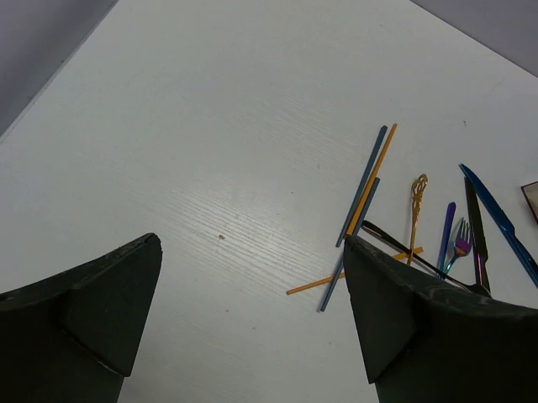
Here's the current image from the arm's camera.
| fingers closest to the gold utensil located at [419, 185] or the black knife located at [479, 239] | gold utensil |
